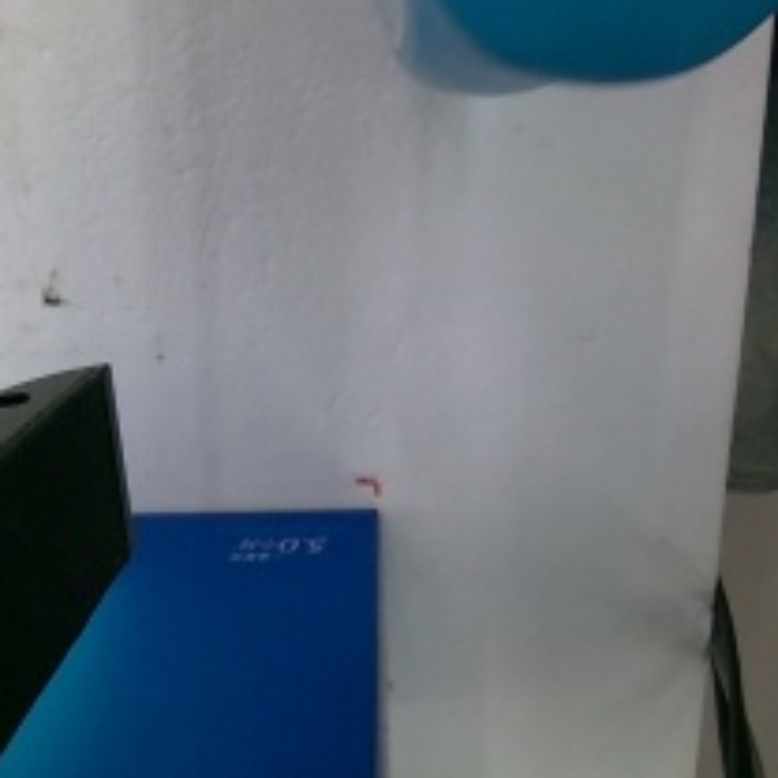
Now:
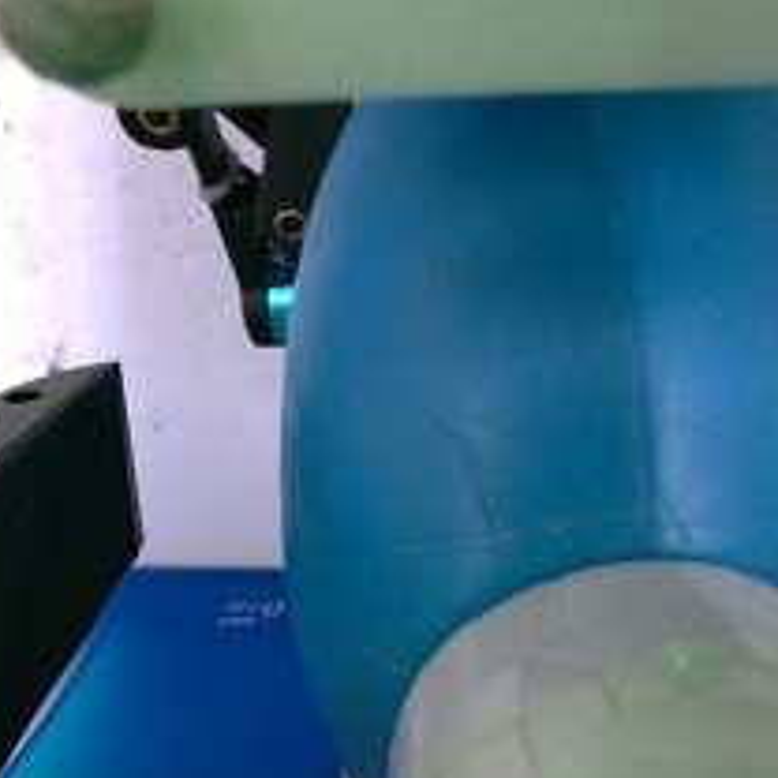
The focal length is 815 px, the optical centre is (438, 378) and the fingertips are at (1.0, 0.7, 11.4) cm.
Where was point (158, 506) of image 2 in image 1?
[157, 450]
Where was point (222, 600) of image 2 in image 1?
[233, 539]
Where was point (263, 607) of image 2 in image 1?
[278, 544]
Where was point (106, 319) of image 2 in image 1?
[104, 241]
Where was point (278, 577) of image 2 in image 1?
[292, 517]
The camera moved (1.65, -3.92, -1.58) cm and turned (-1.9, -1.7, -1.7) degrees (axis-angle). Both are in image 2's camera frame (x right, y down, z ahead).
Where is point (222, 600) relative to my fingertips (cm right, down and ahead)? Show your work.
Same point in image 1: (233, 539)
Lens distortion: small
Corrected for the turn = (233, 539) rotated by (1.9, 1.7, 1.7) degrees = (255, 504)
Disparity in y = 504 - 600 = -96 px
Pixels from centre = 504 - 378 = 126 px
Depth = (focal length * move down - pixels from centre * move ahead) / disparity = (815 * (-3.92) - 126 * (-1.58)) / (-96) = (-3194.8 - (-199.08)) / (-96) = -2995.72 / (-96) = 31.2 cm
Right of the camera = (x - centre x) * depth / focal length = (222 - 438) * 31.2 / 815 = -8.3 cm
Down from the camera = (y - centre y) * depth / focal length = (600 - 378) * 31.2 / 815 = 8.5 cm
From the fingertips = (right, down, depth) - fingertips = (-8.3, 8.5, 31.2) - (1.0, 0.7, 11.4) = (-9.3, 7.8, 19.8) cm
Between the fingers? no
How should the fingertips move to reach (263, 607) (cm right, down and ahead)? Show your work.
Same point in image 1: (278, 544)
Lens distortion: small
Corrected for the turn = (278, 544) rotated by (1.9, 1.7, 1.7) degrees = (299, 511)
Disparity in y = 511 - 607 = -96 px
Pixels from centre = 511 - 378 = 133 px
Depth = (focal length * move down - pixels from centre * move ahead) / disparity = (815 * (-3.92) - 133 * (-1.58)) / (-96) = (-3194.8 - (-210.14)) / (-96) = -2984.66 / (-96) = 31.1 cm
Right of the camera = (x - centre x) * depth / focal length = (263 - 438) * 31.1 / 815 = -6.7 cm
Down from the camera = (y - centre y) * depth / focal length = (607 - 378) * 31.1 / 815 = 8.7 cm
From the fingertips = (right, down, depth) - fingertips = (-6.7, 8.7, 31.1) - (1.0, 0.7, 11.4) = (-7.7, 8.0, 19.7) cm
Between the fingers? no
